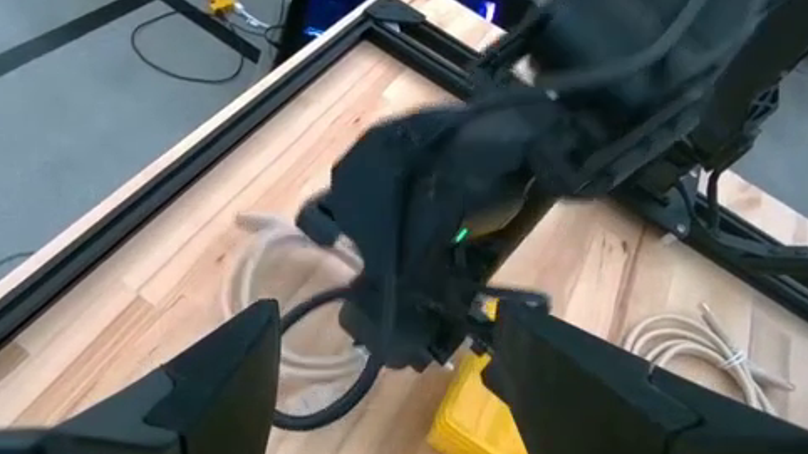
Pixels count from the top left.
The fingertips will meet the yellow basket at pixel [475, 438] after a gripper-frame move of 77 millimeters to the right, 197 millimeters down and 197 millimeters forward.
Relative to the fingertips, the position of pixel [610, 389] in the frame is lower.
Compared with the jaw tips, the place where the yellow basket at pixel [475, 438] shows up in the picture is lower.
